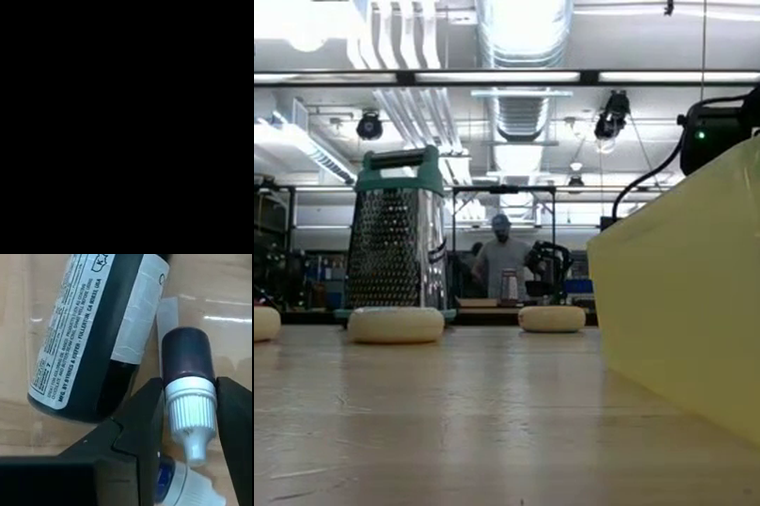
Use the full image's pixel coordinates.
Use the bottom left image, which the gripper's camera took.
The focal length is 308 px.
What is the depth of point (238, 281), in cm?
13.4
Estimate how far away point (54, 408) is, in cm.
9.1
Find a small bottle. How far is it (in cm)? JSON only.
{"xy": [187, 387], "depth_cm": 9.5}
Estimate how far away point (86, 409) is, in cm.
9.1
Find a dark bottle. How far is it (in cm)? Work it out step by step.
Pixel: (107, 298)
Endpoints: (63, 278), (157, 308)
Apparent span = sqrt((157 - 63)^2 + (308 - 278)^2) = 99 px
Real span ≈ 3.0 cm
Depth = focal length * real span / apparent span = 308 * 3.0 / 99 = 9.3 cm
